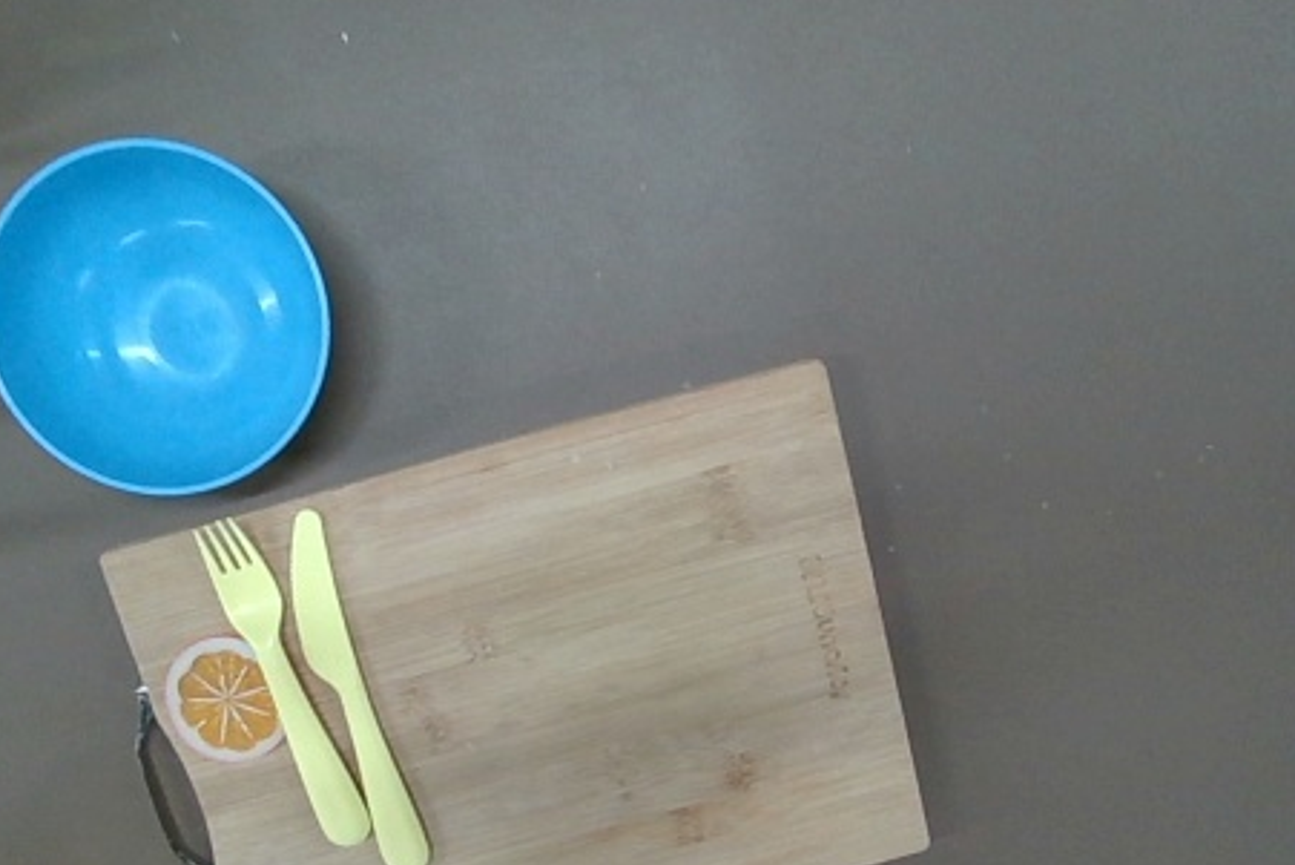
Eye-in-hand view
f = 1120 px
Input: is the orange at (x=216, y=694) thinner than 8 cm across
(yes/no)
Output: Yes
Input: Give the 3D distance separating the orange at (x=216, y=694) and the cutting board at (x=618, y=622). Use cm.
Output: Approx. 18 cm
